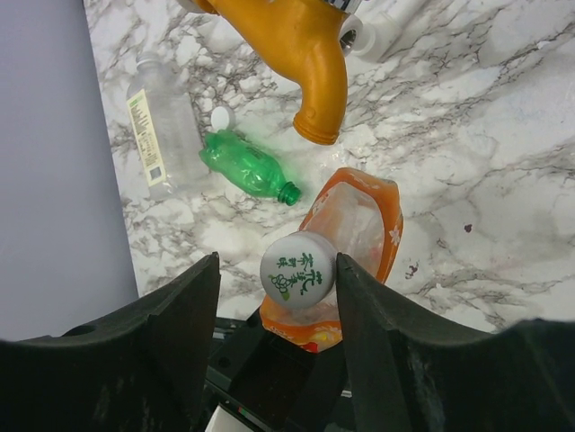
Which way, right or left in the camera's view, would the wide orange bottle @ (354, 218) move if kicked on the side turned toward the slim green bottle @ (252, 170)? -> right
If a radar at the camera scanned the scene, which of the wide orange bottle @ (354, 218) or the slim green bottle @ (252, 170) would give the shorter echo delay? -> the wide orange bottle
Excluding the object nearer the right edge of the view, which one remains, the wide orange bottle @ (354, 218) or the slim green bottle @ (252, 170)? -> the slim green bottle
